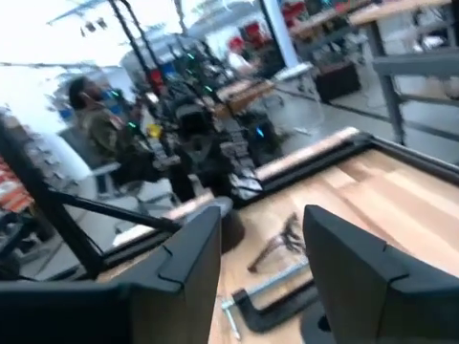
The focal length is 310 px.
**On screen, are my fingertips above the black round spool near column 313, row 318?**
yes

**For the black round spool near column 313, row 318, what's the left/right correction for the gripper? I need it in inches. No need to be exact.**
right 3 inches

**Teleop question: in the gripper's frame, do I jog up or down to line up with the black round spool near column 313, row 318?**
down

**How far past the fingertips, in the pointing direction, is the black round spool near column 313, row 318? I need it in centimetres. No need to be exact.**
17 centimetres

